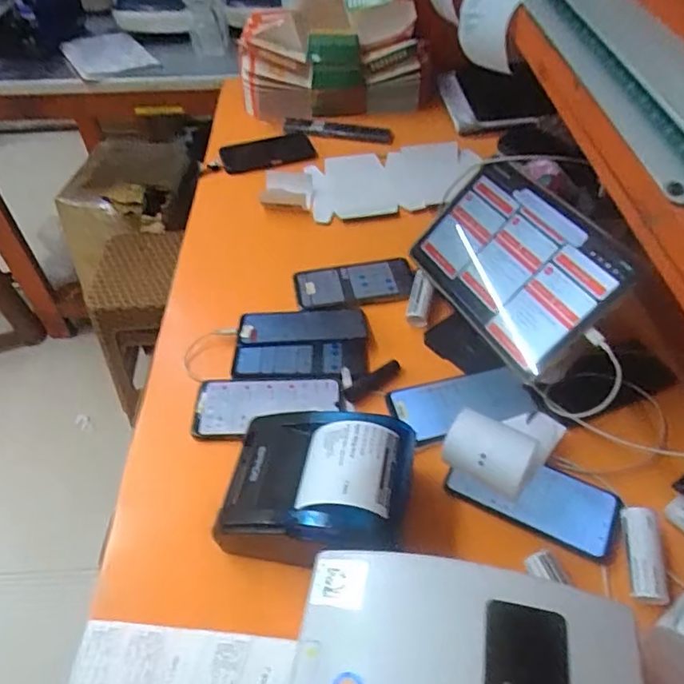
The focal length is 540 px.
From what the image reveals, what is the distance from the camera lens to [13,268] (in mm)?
1613

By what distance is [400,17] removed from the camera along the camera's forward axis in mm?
1072

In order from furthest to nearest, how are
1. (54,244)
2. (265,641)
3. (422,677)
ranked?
(54,244) > (265,641) > (422,677)

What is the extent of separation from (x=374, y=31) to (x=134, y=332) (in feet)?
2.733

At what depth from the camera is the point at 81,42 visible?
1223mm

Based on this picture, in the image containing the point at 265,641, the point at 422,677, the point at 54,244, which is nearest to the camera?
the point at 422,677

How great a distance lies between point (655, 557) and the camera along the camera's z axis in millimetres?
492

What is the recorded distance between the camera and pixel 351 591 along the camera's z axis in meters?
0.364

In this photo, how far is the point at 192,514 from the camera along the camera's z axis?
57.3 cm

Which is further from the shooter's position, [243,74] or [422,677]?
[243,74]

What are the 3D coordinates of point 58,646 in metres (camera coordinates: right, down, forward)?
(-0.679, 0.731, 1.299)

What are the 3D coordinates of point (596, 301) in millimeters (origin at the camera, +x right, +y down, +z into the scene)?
(263, -42, 560)

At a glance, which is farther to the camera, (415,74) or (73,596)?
(73,596)

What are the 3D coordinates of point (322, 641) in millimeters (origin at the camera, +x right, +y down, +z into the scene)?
(-13, 192, 348)

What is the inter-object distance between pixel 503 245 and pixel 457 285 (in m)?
0.072

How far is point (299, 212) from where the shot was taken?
0.883 m

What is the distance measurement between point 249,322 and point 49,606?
1.118m

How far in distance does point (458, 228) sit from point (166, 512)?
48.1 centimetres

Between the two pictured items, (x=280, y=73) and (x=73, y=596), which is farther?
(x=73, y=596)

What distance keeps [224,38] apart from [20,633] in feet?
4.908

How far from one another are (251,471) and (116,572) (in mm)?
181

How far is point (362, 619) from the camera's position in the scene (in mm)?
349

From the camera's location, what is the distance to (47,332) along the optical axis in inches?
70.03
